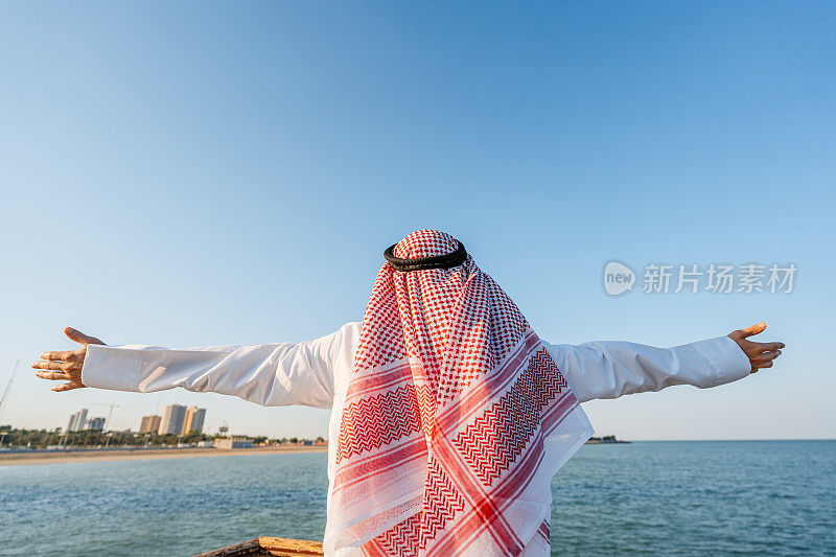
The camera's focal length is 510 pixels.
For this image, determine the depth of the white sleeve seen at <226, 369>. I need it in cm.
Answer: 116.9
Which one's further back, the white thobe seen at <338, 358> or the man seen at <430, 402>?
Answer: white thobe
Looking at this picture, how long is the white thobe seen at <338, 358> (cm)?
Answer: 159.3
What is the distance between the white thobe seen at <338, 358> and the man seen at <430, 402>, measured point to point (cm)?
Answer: 27.2
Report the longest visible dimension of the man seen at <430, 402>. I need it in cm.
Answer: 157.8
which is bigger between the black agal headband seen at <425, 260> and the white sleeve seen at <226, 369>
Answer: white sleeve
